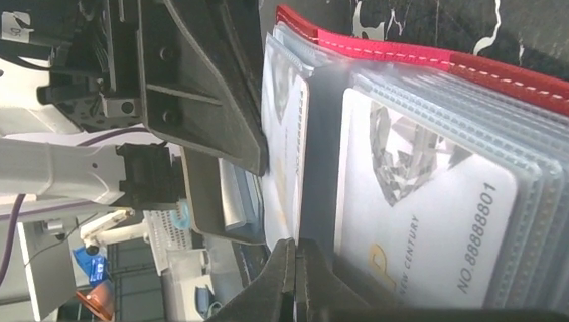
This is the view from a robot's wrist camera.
### Is the distance from the camera to the surface at <440, 107> smaller than the distance from the camera to the surface at <118, 204>?
yep

### Could you tell me how far apart the surface at <47, 230> and the surface at <10, 148> really are? [cm] A rough figure will do. Just the number.
76

### Is the surface at <565, 164> less than 3 cm away from where the picture was taken?
nope

### How much is the distance from the surface at <158, 313> to the surface at <42, 171>? [cm] A rough figure will do. Just the number.
242

### What depth does the camera see the surface at <42, 171> at? [cm] A rough figure will do. Just the number.
49

### I'd like the distance from the camera to the surface at <158, 313>. [cm] A rough figure will do. Just the number.
266

### Estimate the camera's range to the surface at <10, 148>. [cm] A rough figure will do. Just the number.
47

### The surface at <47, 230> — depth? [cm] A rough figure will do. Just the number.
113

